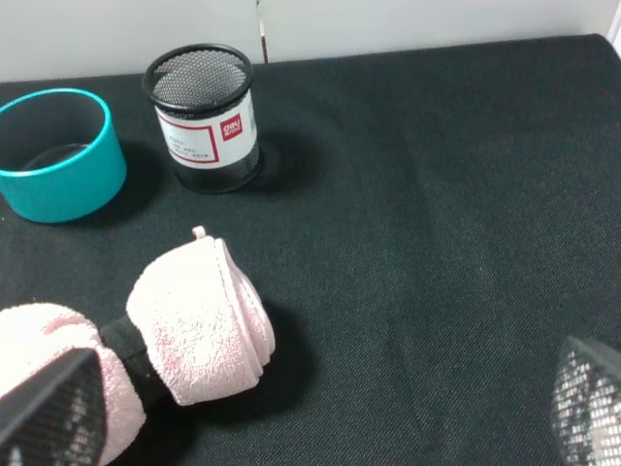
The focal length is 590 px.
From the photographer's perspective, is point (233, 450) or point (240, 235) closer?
point (233, 450)

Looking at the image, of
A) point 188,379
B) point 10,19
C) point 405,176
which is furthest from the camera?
point 10,19

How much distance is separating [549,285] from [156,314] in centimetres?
29.0

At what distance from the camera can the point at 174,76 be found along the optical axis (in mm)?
489

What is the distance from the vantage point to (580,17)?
0.67m

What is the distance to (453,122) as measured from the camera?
1.910 ft

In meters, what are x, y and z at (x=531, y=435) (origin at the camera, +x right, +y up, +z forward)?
(0.138, -0.128, 0.378)

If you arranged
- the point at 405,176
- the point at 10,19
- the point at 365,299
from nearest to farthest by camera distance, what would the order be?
the point at 365,299 < the point at 405,176 < the point at 10,19

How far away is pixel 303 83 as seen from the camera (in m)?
0.63

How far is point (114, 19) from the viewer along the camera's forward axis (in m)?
0.63

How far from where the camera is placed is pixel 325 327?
1.425ft

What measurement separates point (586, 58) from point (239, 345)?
1.684ft

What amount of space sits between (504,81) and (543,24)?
0.360ft

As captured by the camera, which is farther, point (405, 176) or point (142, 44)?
point (142, 44)

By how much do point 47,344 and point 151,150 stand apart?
27.2 centimetres

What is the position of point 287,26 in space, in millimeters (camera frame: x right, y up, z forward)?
(-28, 226, 648)

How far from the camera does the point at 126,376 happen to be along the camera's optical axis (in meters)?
0.35

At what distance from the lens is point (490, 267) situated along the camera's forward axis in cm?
46.5

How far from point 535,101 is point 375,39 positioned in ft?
0.62

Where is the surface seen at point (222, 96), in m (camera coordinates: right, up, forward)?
(-0.074, 0.113, 0.489)

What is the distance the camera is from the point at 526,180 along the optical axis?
527 mm

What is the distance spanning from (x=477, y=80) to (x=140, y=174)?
0.36 m

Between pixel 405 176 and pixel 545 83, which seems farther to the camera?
pixel 545 83
